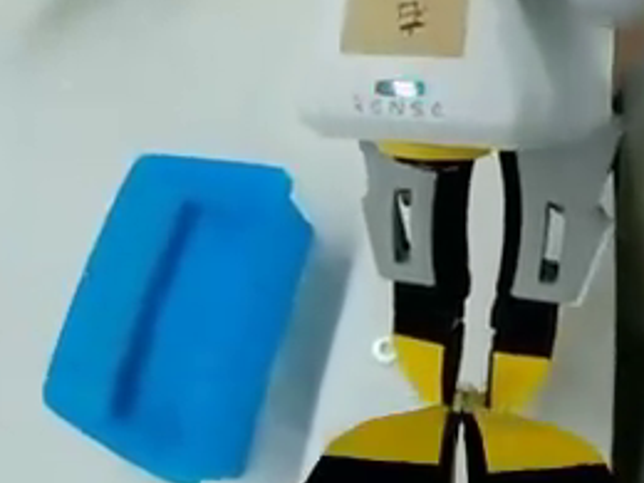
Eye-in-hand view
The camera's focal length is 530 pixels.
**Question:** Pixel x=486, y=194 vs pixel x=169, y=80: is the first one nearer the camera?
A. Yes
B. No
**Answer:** A

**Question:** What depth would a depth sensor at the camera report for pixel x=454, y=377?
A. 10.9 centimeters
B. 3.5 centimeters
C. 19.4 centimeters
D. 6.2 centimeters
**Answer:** C

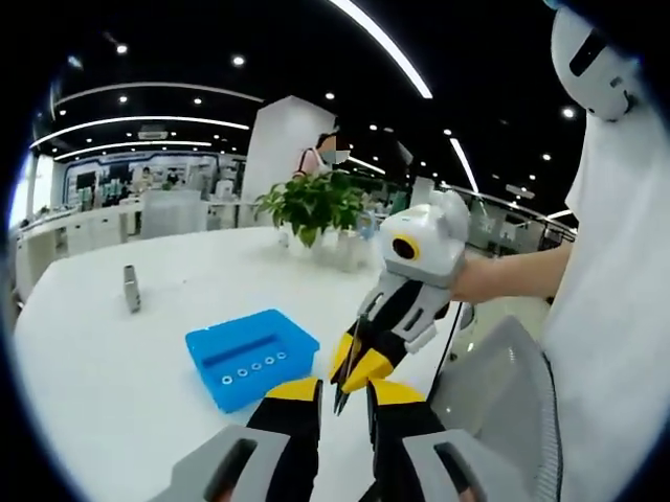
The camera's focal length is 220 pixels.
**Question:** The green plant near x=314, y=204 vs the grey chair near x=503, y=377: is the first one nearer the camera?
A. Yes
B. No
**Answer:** B

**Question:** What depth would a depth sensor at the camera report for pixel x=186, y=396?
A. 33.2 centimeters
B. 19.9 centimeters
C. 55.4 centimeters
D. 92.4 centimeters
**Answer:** B

